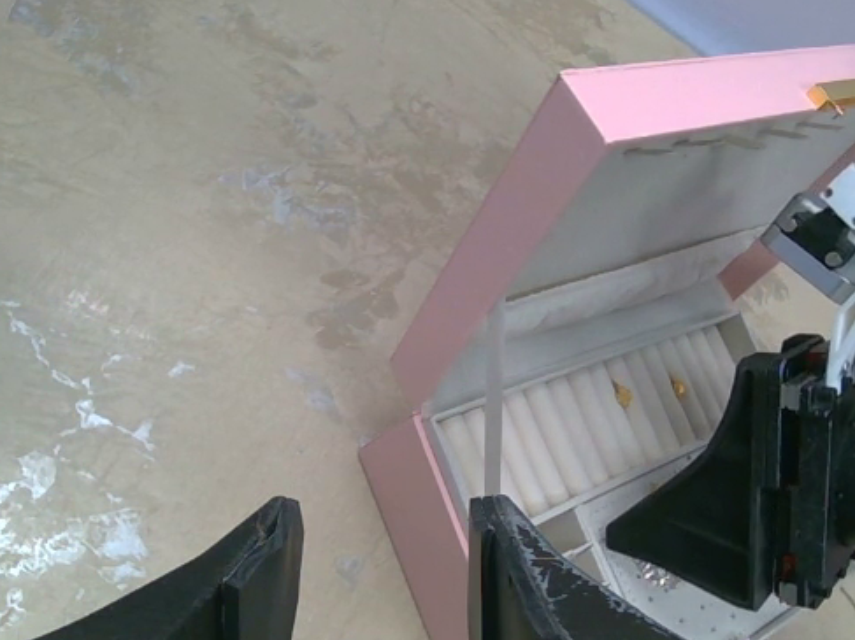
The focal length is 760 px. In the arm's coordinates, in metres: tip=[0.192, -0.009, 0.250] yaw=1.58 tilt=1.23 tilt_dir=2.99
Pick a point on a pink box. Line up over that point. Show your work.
Pink box: pixel (617, 362)
Spot straight below the gripper: (205, 603)
Offset right in the image ≈ 0.196 m
Offset up in the image ≈ 0.129 m
Image right, in the arm's axes = (cos(yaw), sin(yaw)) = (cos(1.58), sin(1.58)) = (-0.009, 1.000)
Image up, in the arm's axes = (-sin(yaw), cos(yaw)) = (-1.000, -0.009)
Move = offset right * image right + offset up * image up = 0.196 * (-0.009, 1.000) + 0.129 * (-1.000, -0.009) = (-0.131, 0.195) m
Target = tip + move = (0.192, -0.009) + (-0.131, 0.195) = (0.061, 0.186) m
Length of the move = sqrt((-0.131)^2 + 0.195^2) = 0.235 m
Lined up to begin with (within 0.02 m)? 0.235 >= 0.02, so no
